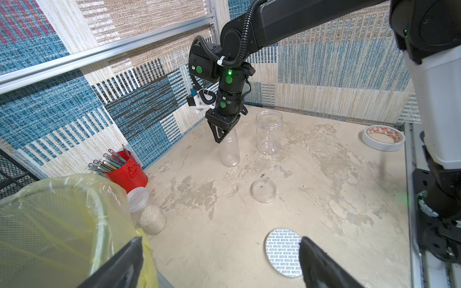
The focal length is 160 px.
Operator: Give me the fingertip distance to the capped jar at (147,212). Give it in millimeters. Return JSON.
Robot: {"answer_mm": 384}
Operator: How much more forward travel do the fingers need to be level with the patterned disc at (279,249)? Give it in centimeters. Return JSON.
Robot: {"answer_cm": 14.2}
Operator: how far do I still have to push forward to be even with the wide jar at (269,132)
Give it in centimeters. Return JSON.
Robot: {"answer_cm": 40.0}
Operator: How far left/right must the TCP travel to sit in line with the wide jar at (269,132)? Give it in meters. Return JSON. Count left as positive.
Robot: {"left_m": -0.145}
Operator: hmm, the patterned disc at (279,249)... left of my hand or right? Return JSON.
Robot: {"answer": "right"}
